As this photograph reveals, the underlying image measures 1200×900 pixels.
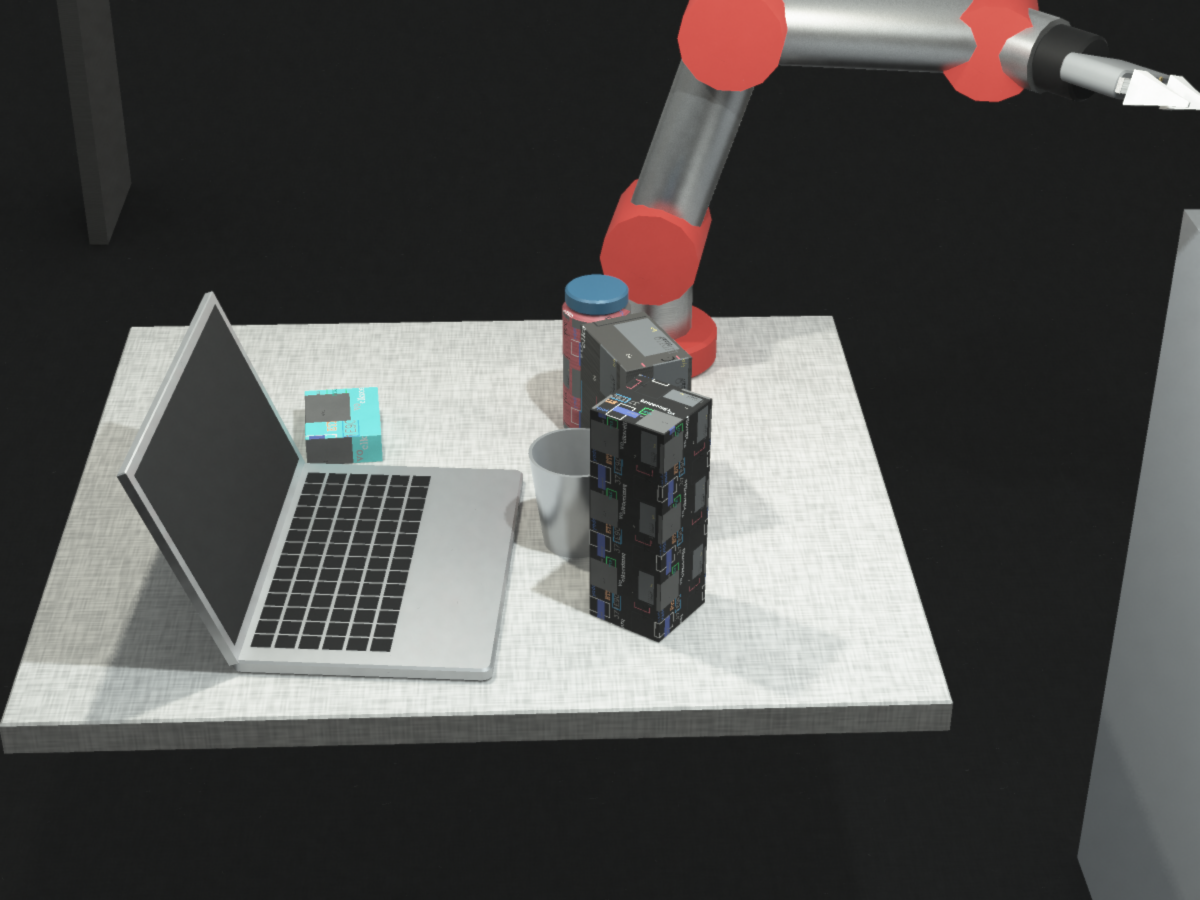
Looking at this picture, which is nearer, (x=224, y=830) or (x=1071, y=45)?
(x=1071, y=45)

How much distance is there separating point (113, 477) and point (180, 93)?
311.6 centimetres

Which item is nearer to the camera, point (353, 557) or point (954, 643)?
point (353, 557)

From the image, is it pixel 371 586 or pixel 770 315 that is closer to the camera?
pixel 371 586

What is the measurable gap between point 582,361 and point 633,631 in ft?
0.861

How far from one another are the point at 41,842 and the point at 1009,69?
1.527 metres

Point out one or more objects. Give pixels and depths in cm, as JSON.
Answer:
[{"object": "box", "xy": [343, 426], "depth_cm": 187.9}]

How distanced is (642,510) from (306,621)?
29.0 cm

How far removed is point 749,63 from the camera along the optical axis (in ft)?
6.022

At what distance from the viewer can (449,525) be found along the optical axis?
69.65 inches

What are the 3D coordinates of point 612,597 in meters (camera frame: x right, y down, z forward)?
(0.010, 0.119, 1.652)

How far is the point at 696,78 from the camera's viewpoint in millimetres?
1851

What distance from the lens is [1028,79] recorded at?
1.932 meters

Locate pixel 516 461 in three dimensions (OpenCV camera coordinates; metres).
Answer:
(-0.077, 0.011, 1.884)

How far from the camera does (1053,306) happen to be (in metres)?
3.873

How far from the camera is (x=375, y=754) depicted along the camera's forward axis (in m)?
2.728

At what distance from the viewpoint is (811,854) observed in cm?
256.4

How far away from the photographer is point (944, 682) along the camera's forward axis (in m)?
1.601
